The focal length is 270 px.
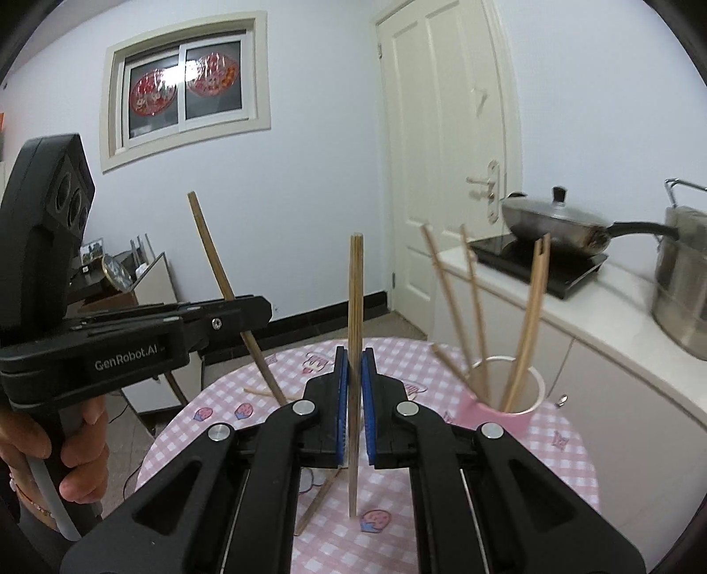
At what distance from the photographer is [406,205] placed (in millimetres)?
1507

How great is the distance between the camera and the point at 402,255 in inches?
65.93

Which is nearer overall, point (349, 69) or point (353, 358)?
point (353, 358)

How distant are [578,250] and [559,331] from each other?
0.203 m

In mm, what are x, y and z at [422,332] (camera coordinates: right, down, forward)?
(444, 278, 1667)

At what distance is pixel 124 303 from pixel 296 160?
1.149 m

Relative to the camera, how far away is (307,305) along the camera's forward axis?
1.774 meters

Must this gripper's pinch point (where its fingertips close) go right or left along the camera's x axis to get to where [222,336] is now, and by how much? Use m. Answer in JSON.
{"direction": "left", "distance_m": 0.067}

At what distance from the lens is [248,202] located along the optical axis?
4.586 feet

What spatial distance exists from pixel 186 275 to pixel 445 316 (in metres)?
1.414

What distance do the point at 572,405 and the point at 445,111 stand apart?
3.986ft

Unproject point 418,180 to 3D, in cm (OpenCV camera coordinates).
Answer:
(35.4, -57.2, 134.5)

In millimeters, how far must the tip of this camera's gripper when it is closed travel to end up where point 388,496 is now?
200

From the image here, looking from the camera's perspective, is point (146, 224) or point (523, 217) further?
point (146, 224)

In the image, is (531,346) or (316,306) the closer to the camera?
(531,346)

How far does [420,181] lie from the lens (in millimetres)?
1330

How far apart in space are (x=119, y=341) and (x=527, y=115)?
1100mm

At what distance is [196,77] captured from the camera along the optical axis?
1.037 meters

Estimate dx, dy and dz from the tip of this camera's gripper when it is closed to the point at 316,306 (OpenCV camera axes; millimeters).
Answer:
(-236, 87, 1678)

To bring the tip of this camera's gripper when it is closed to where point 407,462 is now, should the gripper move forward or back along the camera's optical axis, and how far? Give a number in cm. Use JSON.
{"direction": "back", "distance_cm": 6.4}

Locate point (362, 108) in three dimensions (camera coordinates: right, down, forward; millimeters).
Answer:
(64, -1098, 1416)

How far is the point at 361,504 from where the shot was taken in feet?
0.693

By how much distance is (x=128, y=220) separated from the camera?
1.120m

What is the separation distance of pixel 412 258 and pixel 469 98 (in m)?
0.973

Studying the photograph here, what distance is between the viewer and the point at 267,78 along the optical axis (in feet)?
3.777

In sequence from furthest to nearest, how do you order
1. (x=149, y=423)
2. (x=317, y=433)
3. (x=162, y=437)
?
1. (x=149, y=423)
2. (x=162, y=437)
3. (x=317, y=433)

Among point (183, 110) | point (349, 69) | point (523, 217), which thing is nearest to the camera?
point (523, 217)
